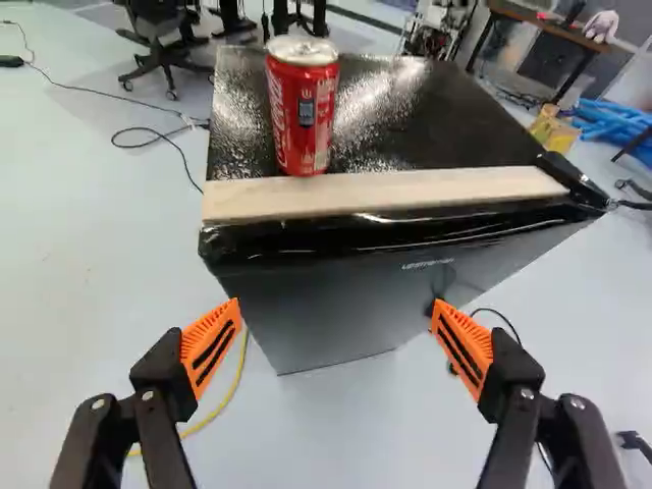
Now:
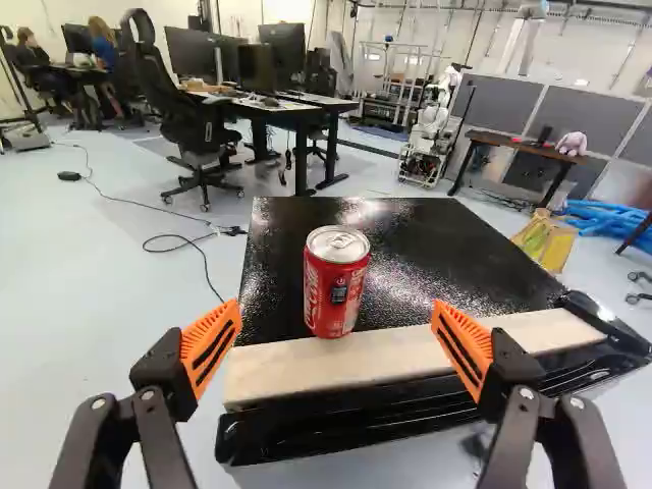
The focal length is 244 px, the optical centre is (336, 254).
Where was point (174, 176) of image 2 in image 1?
[130, 55]
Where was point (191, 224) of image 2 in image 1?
[159, 115]
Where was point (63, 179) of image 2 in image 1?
[5, 66]
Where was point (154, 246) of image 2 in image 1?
[123, 140]
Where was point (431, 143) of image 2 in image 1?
[443, 12]
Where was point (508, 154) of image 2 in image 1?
[530, 35]
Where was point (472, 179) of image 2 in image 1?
[484, 67]
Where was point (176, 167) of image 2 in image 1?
[131, 44]
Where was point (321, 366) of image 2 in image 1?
[294, 198]
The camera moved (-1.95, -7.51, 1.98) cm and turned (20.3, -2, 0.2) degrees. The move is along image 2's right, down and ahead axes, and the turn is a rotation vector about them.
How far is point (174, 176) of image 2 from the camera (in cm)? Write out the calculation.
Same point in image 1: (130, 55)
Lens distortion: too large to triangulate
Estimated depth ≈ 243.3 cm
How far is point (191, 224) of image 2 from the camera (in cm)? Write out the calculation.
Same point in image 1: (159, 115)
Lens distortion: small
Without the rotation = (159, 115) rotated by (-20.3, 2, -0.2) degrees = (191, 216)
Parallax in y = 216 - 224 = -8 px, too small to triangulate
Estimated depth ≈ 178.6 cm
